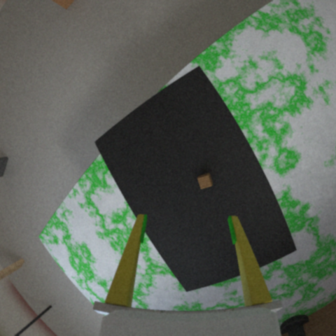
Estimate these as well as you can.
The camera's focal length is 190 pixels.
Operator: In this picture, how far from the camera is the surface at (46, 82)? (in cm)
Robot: Around 130cm.
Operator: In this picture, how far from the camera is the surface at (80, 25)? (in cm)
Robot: Around 113cm.
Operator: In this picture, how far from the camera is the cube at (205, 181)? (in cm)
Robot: Around 33cm.
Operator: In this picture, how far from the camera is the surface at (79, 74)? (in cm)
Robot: Around 119cm.
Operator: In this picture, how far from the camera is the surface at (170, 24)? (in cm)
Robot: Around 94cm.
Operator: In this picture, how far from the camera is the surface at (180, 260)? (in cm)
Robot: Around 39cm.
